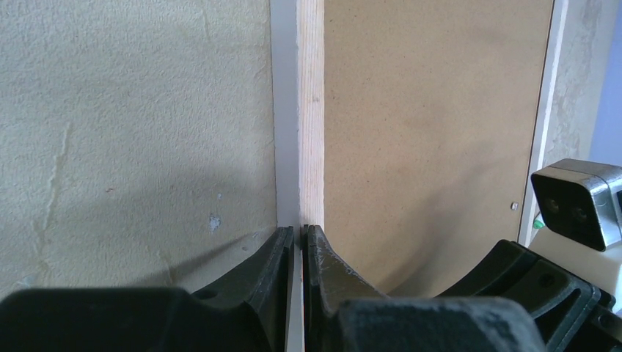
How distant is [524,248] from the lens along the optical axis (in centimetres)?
18.3

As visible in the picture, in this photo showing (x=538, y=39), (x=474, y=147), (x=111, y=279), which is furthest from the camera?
(x=538, y=39)

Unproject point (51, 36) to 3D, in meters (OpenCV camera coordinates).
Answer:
(-0.083, -0.045, 0.098)

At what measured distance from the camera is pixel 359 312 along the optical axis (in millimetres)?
32

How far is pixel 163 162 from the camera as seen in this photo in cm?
12.4

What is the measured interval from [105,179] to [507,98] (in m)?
0.340

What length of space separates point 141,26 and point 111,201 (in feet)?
0.211

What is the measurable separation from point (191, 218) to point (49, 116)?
6.0 cm

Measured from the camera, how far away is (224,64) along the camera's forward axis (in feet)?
0.434

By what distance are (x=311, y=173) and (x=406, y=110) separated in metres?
0.093

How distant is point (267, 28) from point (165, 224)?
0.096 metres

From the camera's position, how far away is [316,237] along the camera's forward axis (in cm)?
12.6

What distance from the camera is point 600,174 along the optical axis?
0.159 meters

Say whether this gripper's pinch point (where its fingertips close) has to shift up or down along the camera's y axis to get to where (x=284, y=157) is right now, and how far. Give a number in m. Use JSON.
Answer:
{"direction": "up", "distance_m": 0.036}

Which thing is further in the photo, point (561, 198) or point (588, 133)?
point (588, 133)

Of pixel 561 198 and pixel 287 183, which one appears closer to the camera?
pixel 287 183

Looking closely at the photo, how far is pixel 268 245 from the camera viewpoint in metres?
0.114

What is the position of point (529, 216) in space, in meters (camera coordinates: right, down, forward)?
(0.281, 0.049, 0.410)

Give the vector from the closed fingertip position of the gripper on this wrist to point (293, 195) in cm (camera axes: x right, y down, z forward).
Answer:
(-0.3, -1.7, 0.7)

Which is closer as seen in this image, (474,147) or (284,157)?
(284,157)

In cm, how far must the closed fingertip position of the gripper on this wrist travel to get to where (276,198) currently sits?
2.3

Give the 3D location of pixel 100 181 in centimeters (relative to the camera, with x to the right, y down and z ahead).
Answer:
(-7.7, 0.1, 11.2)

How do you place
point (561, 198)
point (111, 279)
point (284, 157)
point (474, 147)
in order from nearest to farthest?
point (111, 279), point (284, 157), point (561, 198), point (474, 147)

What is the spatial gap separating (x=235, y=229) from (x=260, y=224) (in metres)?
0.014

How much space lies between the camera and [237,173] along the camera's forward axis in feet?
0.475

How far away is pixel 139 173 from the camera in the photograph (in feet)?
0.393

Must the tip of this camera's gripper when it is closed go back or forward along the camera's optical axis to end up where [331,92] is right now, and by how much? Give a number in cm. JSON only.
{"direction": "forward", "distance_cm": 2.0}
